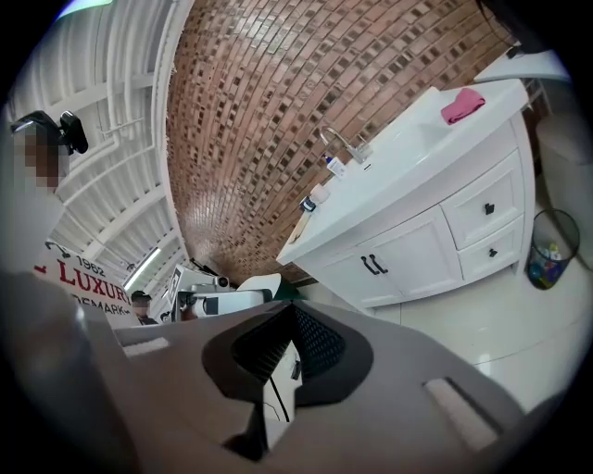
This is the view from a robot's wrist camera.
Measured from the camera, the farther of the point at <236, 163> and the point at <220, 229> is the point at <220, 229>.
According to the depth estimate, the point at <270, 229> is 1.56m from the camera.
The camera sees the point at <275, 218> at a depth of 1.43m.
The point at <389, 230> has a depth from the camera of 0.44m.
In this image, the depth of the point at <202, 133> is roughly 1.09m.
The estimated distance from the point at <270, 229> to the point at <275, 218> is 0.19m.
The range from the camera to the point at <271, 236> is 1.64m.
